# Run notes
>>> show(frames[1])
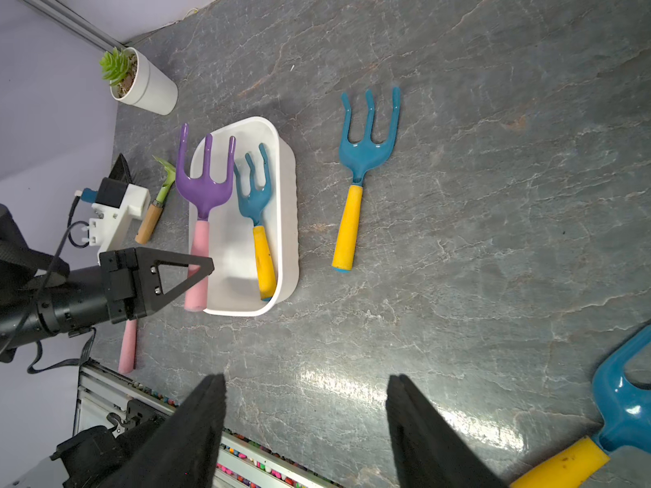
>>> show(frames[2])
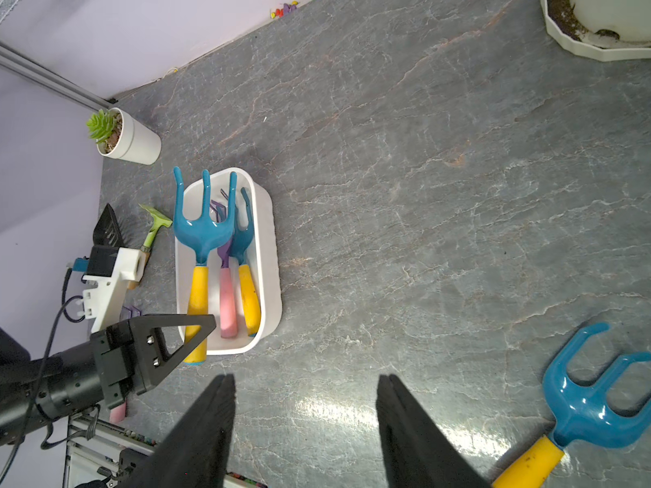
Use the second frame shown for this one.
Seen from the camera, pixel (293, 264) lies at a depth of 40.8 centimeters.
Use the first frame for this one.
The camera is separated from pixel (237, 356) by 41.7 centimeters.
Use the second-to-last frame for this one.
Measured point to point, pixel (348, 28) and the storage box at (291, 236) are 28.5 centimeters apart.
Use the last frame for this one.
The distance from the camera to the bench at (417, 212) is 35.2 centimeters.
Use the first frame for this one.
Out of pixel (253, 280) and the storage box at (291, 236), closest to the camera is the storage box at (291, 236).
